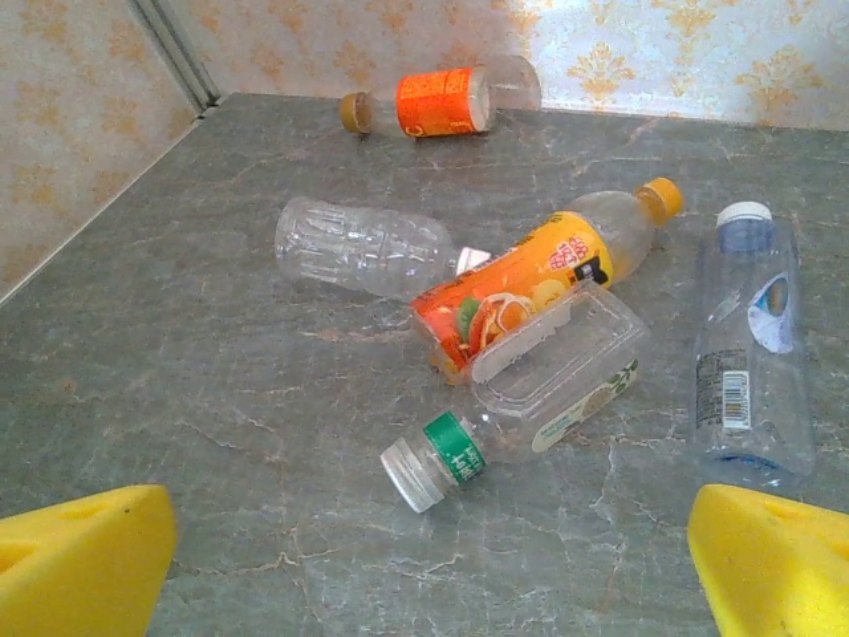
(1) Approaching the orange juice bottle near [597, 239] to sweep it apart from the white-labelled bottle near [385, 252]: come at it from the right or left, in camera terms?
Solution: Left
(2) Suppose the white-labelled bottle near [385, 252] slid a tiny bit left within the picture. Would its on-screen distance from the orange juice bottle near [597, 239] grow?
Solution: Yes
